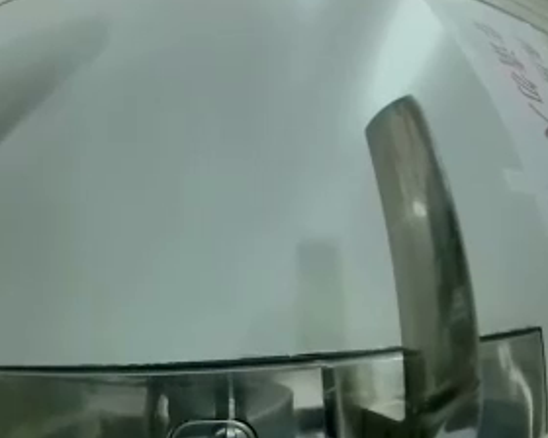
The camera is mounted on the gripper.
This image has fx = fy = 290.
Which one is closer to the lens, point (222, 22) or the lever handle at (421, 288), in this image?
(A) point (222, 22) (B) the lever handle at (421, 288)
B
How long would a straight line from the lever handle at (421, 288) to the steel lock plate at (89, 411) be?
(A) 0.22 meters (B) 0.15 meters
B
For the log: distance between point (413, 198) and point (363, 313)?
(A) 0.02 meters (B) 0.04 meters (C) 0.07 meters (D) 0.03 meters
C
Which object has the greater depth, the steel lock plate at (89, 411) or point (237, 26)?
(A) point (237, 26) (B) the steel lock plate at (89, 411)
A
